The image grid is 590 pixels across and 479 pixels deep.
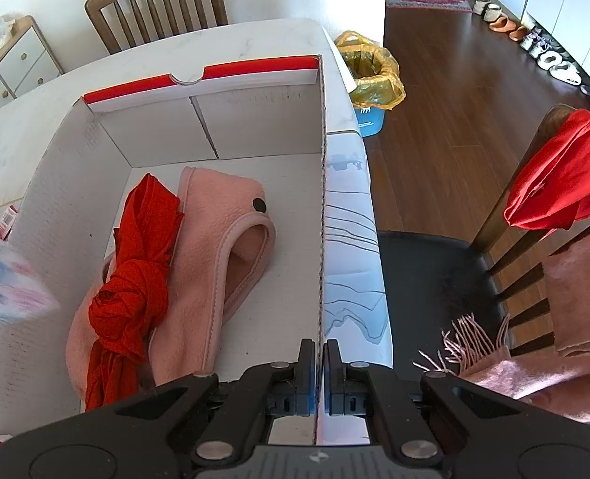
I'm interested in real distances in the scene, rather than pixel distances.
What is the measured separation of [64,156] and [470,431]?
0.313 metres

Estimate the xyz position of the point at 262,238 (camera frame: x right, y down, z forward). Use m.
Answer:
(-0.026, -0.001, 0.274)

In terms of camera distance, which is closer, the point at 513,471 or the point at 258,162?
the point at 513,471

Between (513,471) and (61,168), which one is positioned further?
(61,168)

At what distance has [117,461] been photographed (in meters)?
0.049

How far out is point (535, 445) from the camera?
0.046m

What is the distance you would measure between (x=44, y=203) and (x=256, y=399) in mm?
241

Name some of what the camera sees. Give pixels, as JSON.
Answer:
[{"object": "pink fleece slipper", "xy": [224, 252]}, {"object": "chair", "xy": [532, 252]}, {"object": "white marble table", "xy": [19, 127]}, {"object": "knotted red cloth", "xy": [135, 289]}]

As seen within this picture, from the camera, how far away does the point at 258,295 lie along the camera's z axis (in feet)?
0.925

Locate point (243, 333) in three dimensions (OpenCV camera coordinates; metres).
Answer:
(-0.042, 0.074, 0.264)

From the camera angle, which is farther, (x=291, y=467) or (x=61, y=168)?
(x=61, y=168)

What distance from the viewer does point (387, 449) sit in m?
0.056

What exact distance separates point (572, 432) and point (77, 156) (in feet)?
1.122

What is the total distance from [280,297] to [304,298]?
0.064 ft

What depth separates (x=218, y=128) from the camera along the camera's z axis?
0.317m

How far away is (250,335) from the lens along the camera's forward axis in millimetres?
263

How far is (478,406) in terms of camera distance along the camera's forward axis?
67 mm

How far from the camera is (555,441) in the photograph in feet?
0.146
